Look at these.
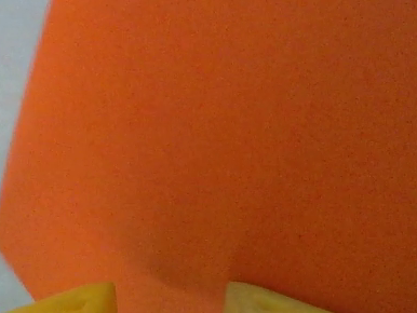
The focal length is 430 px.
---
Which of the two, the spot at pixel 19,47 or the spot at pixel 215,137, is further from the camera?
The spot at pixel 19,47.
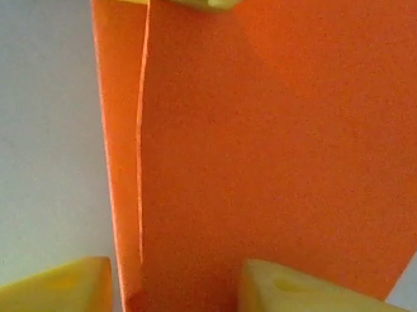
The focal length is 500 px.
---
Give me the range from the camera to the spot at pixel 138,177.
Roughly 4.0in.
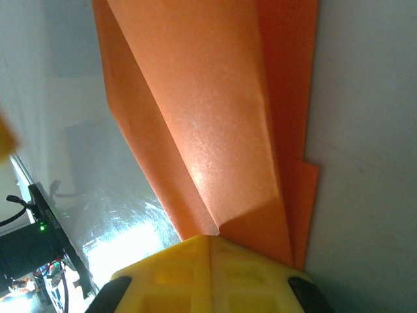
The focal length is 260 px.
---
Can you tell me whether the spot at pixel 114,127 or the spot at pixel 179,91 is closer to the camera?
The spot at pixel 179,91.
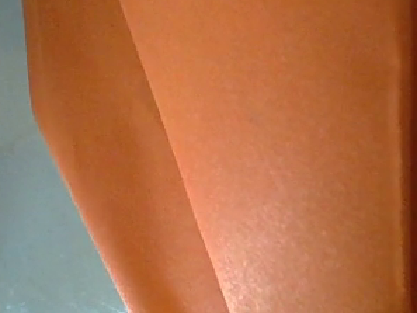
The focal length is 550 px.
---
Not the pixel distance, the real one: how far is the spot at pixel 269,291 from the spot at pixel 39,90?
Roughly 2.8in.
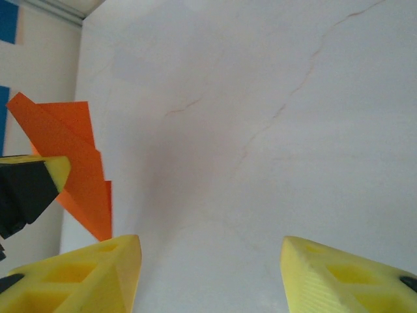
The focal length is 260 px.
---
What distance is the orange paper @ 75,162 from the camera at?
Roughly 11.0in.
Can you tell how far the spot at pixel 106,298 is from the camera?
Roughly 2.6in.
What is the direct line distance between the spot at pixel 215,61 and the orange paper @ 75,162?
Roughly 8.1in.
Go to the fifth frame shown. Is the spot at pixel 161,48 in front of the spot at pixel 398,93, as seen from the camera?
Nope.
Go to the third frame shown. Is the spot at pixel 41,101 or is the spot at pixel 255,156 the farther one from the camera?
The spot at pixel 41,101.
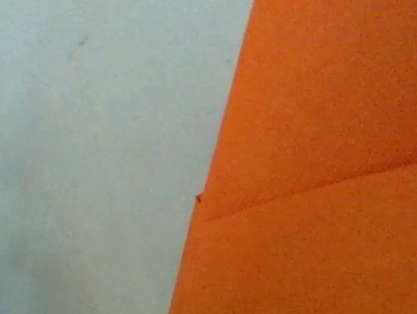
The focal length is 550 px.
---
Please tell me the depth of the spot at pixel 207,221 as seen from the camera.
Roughly 3.2in.
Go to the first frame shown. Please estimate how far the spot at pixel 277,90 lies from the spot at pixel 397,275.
Roughly 1.5in.
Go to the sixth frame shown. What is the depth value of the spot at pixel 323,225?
Roughly 2.7in.
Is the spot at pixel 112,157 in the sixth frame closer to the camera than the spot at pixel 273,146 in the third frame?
Nope.
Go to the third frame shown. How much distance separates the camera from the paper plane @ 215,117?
Roughly 2.7in.
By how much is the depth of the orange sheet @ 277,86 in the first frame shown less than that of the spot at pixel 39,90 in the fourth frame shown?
1.9in.
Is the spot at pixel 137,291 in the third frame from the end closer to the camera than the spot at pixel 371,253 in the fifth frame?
Yep.
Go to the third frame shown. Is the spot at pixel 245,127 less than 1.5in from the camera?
Nope.
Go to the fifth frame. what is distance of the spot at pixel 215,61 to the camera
Roughly 12.8in.
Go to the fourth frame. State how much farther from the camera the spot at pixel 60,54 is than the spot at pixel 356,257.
Roughly 1.8in.
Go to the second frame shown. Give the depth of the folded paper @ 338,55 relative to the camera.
Roughly 4.4in.
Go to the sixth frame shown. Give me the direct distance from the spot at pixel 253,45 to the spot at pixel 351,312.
Roughly 1.4in.
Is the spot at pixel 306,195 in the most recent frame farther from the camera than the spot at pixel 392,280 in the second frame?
Nope.
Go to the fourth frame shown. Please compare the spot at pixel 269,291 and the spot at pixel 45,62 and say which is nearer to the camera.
The spot at pixel 269,291.
